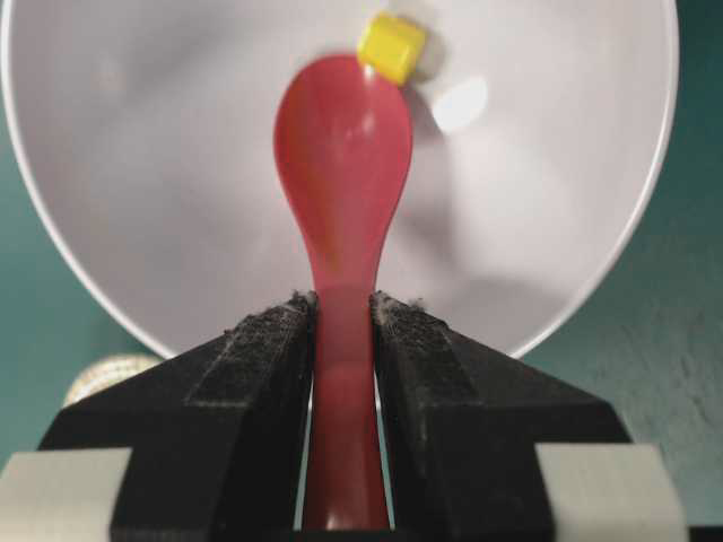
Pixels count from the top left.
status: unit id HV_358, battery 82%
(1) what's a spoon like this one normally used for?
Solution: scooping or stirring food
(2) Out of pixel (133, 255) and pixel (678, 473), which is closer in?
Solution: Measured from the camera, the closer of pixel (133, 255) and pixel (678, 473) is pixel (133, 255).
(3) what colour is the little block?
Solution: yellow
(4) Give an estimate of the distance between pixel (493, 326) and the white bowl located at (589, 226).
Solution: The estimated distance from the white bowl located at (589, 226) to pixel (493, 326) is 0.033 m.
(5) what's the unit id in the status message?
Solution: HV_358
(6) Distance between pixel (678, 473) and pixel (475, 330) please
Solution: Going straight from pixel (678, 473) to pixel (475, 330) covers 0.110 m.
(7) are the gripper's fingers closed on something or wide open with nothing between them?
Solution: they're closed on a handle.
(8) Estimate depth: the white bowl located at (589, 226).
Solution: In this image, the depth of the white bowl located at (589, 226) is roughly 0.168 m.
